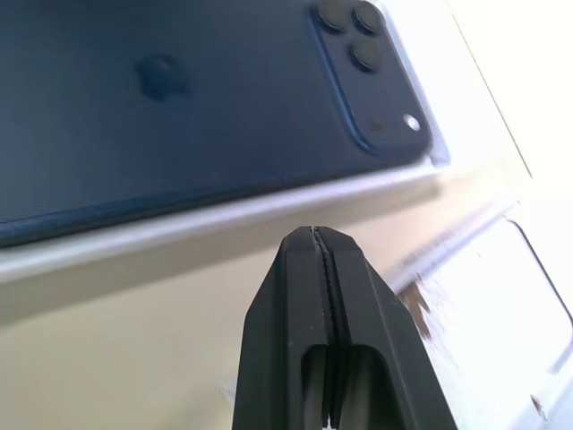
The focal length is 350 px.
pixel <429, 209> vs pixel <354, 149> depth delta: 0.037 meters
pixel <419, 125> vs pixel <195, 198> farther: pixel <419, 125>
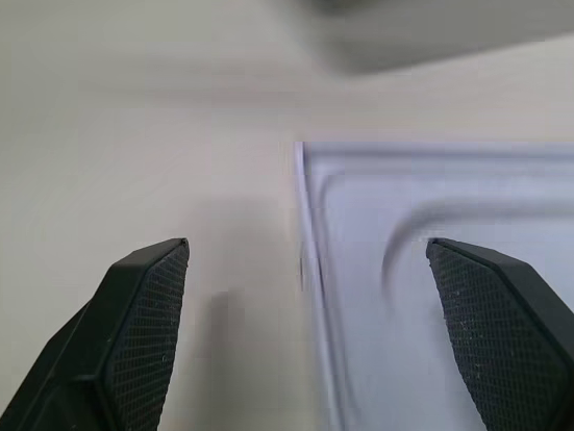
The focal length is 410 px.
pixel <316, 59> vs pixel <392, 274> depth delta: 0.055 meters
pixel <404, 234> vs pixel <160, 404> farther: pixel <404, 234>
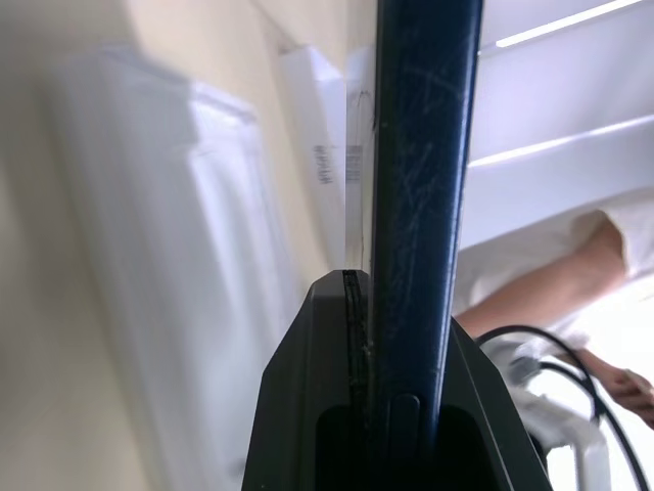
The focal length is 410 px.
pixel <285, 179> vs pixel <275, 269> depth delta: 0.048 meters
pixel <260, 319> vs pixel <493, 274> farther: pixel <493, 274>
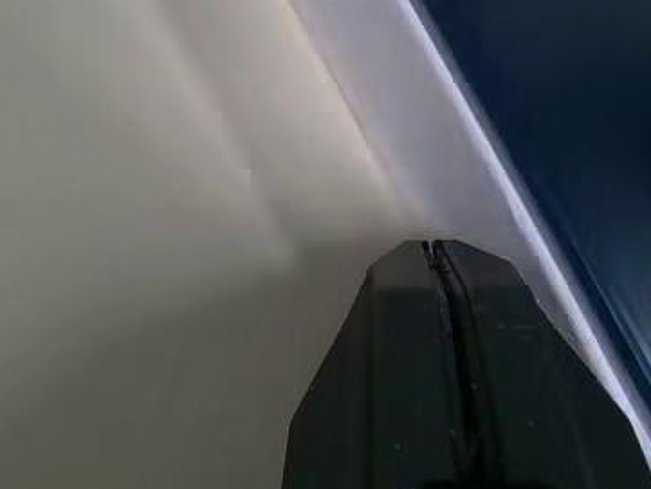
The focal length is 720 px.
pixel <579, 219> vs pixel <496, 471> depth delta: 0.035 meters
pixel <449, 432> vs pixel <146, 148> farther: pixel <146, 148>
